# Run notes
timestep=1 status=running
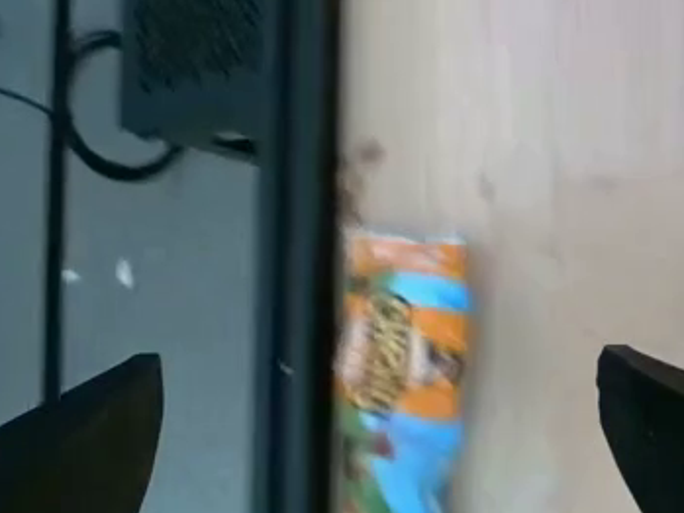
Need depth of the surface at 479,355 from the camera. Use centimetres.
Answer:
approx. 17.5 centimetres
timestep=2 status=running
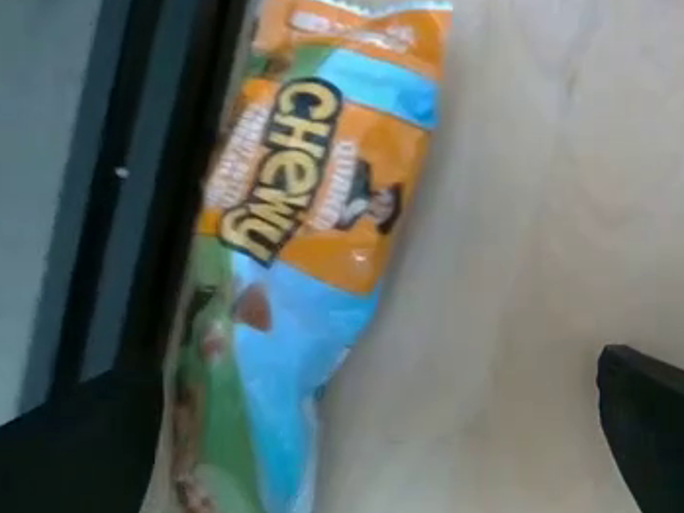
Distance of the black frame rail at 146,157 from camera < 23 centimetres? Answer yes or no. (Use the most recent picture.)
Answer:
yes
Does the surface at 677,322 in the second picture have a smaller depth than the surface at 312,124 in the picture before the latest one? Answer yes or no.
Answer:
yes
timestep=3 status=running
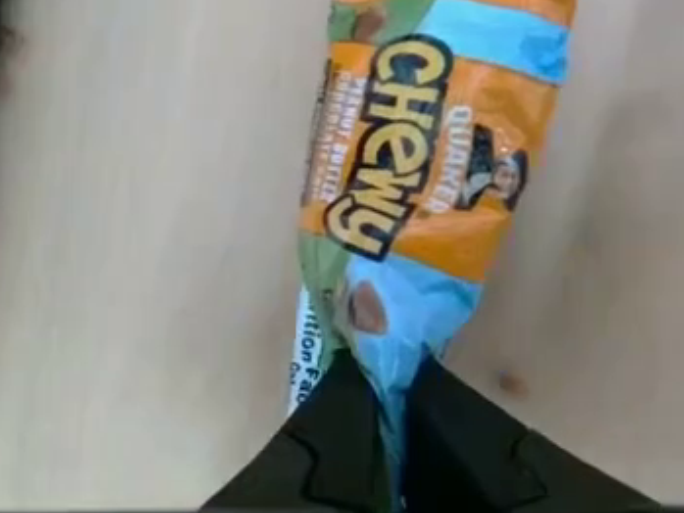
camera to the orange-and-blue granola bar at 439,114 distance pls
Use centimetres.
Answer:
approx. 8.9 centimetres
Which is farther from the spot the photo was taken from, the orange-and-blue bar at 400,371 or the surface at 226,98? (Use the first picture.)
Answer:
the surface at 226,98
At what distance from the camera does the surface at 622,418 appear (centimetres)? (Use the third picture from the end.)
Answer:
approx. 9.9 centimetres
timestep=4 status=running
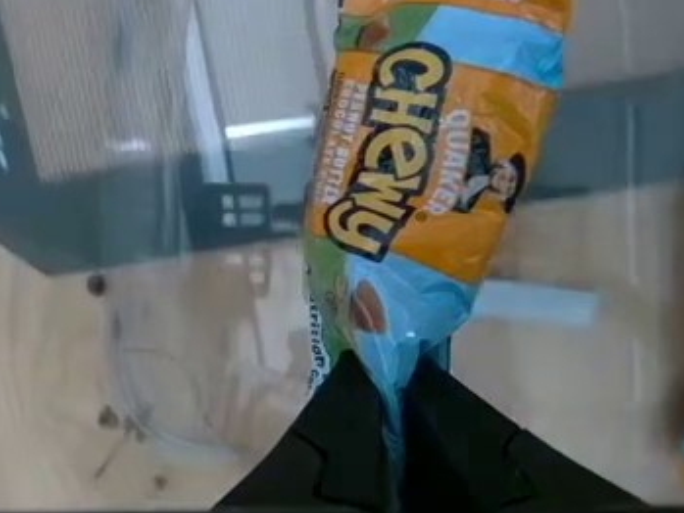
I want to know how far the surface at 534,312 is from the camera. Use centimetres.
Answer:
approx. 16.7 centimetres
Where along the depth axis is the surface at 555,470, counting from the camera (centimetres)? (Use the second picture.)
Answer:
approx. 11.3 centimetres
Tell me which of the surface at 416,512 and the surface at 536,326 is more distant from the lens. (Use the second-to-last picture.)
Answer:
the surface at 536,326
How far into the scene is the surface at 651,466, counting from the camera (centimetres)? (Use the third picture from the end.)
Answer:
approx. 9.2 centimetres
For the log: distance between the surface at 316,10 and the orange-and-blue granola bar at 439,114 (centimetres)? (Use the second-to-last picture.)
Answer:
approx. 3.1 centimetres
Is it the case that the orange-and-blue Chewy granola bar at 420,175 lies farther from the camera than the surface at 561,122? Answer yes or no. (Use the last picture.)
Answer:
no
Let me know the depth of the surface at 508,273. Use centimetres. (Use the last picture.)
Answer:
approx. 16.5 centimetres
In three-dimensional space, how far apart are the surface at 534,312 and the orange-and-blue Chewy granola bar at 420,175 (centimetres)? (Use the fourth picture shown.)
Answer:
approx. 8.4 centimetres
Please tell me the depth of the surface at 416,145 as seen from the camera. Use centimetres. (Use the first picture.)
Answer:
approx. 18.4 centimetres
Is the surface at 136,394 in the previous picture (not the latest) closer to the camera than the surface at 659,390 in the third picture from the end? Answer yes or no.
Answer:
no
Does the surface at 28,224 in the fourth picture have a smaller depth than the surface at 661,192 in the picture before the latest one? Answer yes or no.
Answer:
no
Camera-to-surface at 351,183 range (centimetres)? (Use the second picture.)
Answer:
approx. 10.2 centimetres
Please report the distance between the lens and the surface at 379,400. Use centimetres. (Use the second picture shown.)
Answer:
approx. 12.0 centimetres
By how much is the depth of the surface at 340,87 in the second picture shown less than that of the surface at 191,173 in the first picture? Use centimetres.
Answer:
117.5 centimetres
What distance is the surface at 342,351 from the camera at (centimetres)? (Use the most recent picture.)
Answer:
approx. 10.0 centimetres
